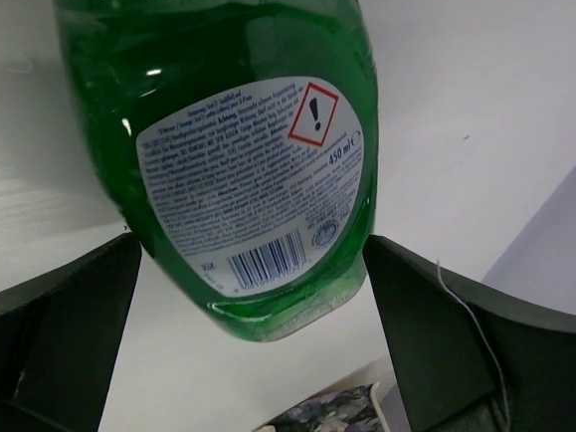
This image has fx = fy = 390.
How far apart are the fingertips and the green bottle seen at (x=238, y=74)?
About 74 mm straight-line.

